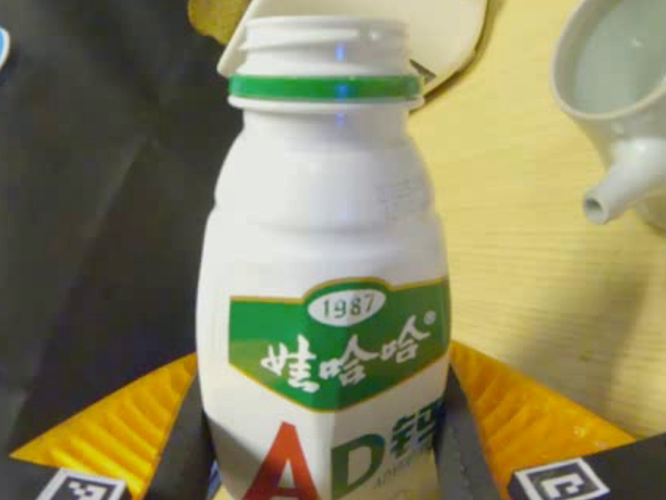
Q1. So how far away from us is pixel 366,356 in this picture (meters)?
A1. about 0.088 meters

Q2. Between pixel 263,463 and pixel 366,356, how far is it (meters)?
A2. about 0.041 meters

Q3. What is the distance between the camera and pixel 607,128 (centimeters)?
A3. about 7.6 centimeters

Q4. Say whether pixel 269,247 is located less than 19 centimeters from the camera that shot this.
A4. yes

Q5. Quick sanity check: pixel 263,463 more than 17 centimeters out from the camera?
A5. no

